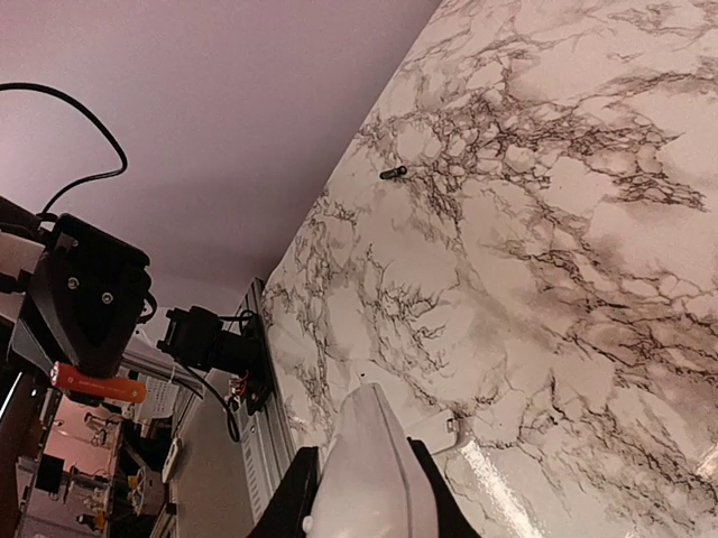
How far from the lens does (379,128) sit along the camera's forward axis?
55.5cm

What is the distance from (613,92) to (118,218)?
0.754 meters

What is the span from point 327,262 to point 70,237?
0.364 metres

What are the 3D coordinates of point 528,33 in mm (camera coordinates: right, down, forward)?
(193, -252, 334)

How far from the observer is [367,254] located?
0.437 metres

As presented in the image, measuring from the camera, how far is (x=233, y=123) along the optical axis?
62.6 centimetres

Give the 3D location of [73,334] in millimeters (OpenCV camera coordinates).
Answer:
(-119, 29, 136)

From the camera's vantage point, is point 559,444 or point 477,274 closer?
point 559,444

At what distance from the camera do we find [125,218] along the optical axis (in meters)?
0.636

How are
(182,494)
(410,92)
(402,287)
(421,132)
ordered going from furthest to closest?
(182,494) > (410,92) > (421,132) > (402,287)

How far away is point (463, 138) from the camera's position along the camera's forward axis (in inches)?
14.54

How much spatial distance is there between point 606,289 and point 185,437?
90.1 centimetres

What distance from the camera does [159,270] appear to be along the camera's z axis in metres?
0.699

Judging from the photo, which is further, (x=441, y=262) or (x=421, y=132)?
(x=421, y=132)

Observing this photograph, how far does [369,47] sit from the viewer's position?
632 mm

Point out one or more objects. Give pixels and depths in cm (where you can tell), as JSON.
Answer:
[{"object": "small flat white cover plate", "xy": [440, 433], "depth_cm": 25.3}, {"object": "white remote control", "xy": [370, 476]}, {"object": "battery", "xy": [99, 385], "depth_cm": 12.8}]

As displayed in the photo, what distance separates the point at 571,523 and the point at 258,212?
668mm

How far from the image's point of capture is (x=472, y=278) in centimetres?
29.1
